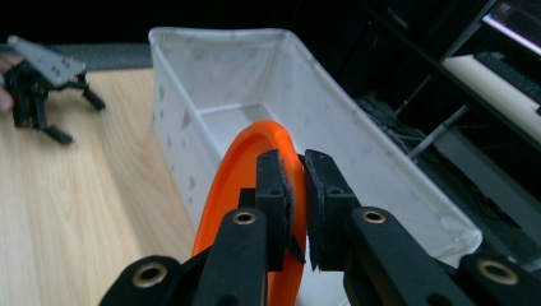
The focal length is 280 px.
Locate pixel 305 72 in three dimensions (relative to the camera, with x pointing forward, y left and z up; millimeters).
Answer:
(538, -69, 157)

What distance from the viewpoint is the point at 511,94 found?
104.8 centimetres

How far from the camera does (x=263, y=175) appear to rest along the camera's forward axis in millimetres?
89

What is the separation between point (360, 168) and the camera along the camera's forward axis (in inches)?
19.29

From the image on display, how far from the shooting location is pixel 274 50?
562 mm

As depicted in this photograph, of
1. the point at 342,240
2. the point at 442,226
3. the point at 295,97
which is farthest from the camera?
the point at 295,97

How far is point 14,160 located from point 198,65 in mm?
316

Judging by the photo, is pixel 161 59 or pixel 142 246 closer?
pixel 161 59

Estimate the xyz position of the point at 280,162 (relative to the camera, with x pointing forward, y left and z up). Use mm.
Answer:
(103, -4, -4)

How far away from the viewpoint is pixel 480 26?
1418mm

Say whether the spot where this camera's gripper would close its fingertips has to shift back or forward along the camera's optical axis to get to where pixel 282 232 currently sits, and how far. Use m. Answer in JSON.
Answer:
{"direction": "back", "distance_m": 0.034}

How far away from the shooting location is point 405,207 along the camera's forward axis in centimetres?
43.6

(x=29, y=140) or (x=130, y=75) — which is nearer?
(x=29, y=140)

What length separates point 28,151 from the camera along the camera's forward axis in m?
0.43

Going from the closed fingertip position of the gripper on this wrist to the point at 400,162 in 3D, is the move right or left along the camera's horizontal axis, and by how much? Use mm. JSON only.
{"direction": "right", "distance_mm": 189}

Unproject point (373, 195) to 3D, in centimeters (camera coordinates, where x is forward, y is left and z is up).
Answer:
(48.1, -17.9, -7.5)

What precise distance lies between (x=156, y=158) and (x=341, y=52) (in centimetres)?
135.8

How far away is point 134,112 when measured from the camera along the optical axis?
0.54 m

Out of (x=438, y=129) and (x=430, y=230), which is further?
(x=438, y=129)

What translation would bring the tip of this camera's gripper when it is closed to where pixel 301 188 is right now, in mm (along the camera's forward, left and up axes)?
(-18, -2, -5)

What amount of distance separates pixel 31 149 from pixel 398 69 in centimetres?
210.6

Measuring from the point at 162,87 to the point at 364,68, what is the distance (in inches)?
63.55

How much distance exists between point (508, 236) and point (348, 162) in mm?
1804

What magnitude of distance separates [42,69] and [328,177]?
0.50 m

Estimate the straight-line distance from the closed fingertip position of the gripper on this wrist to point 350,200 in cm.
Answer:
3.9

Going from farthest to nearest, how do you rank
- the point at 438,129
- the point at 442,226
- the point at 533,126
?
1. the point at 438,129
2. the point at 533,126
3. the point at 442,226

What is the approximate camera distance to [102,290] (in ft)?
1.15
